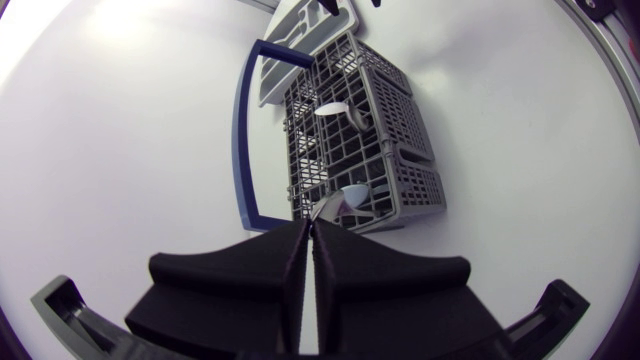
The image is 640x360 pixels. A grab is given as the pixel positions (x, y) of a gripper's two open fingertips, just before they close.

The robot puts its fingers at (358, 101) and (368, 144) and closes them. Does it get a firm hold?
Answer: Yes

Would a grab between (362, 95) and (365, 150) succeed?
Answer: Yes

